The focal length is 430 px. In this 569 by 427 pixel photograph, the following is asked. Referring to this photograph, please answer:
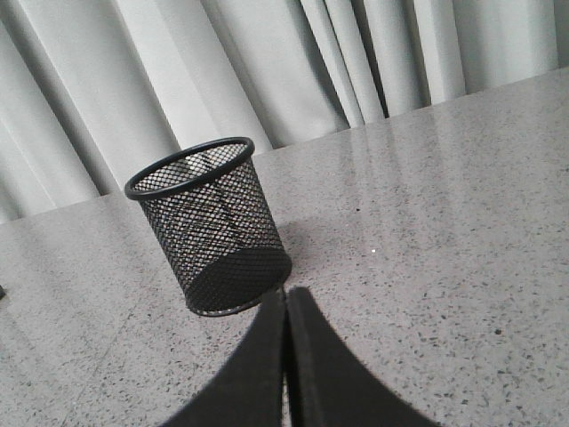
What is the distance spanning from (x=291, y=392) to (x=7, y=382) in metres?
0.292

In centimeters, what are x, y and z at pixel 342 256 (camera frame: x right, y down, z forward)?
(3.9, 3.7, 30.9)

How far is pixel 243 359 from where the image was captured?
0.079 m

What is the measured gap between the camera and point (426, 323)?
226 millimetres

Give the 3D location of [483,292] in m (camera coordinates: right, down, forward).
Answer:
(0.104, 0.047, 0.234)

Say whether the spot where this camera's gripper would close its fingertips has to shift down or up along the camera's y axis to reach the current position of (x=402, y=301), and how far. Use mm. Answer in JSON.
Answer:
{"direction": "down", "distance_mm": 23}

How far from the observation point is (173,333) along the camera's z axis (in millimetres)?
290

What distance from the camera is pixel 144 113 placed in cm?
63.7

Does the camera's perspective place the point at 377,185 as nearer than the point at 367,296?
No

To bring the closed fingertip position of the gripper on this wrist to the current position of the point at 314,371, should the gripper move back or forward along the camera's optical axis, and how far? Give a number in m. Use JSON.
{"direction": "back", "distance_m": 0.043}

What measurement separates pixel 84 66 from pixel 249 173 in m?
0.441

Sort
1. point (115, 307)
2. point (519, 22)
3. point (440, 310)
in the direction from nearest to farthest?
point (440, 310)
point (115, 307)
point (519, 22)

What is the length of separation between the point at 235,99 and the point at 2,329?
1.259 feet

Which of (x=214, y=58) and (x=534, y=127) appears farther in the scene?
(x=214, y=58)

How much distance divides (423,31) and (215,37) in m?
0.271

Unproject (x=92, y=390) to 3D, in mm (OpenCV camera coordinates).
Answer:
(-117, 111, 262)

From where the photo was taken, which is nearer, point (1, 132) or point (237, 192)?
point (237, 192)

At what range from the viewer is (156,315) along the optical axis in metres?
0.316

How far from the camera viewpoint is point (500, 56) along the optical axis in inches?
22.99

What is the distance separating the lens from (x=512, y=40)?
56.5cm

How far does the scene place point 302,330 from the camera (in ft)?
0.292

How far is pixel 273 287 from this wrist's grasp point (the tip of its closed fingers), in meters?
0.180

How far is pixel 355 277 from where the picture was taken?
0.922ft

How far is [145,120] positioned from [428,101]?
0.408m

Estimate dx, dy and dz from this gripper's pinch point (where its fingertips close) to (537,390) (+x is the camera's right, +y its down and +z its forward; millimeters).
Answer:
(99, 43, 58)

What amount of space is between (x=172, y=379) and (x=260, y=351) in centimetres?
19.2

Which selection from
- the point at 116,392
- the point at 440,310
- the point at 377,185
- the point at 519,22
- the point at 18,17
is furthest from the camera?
the point at 18,17
